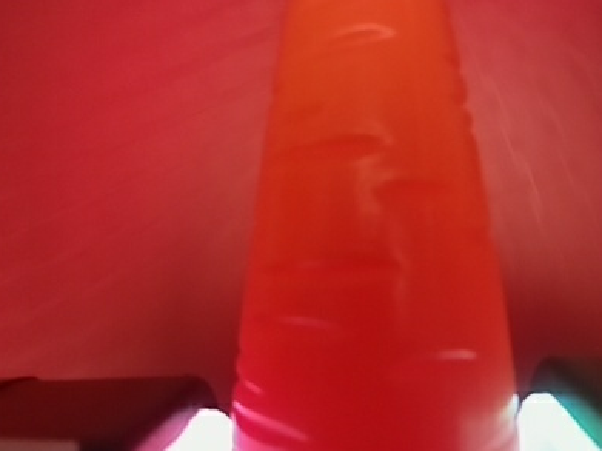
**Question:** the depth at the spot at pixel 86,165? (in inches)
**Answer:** 4.9 inches.

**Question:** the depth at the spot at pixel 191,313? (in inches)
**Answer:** 4.8 inches.

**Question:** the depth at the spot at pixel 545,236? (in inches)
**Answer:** 4.4 inches.

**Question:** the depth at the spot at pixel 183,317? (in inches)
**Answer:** 4.8 inches.

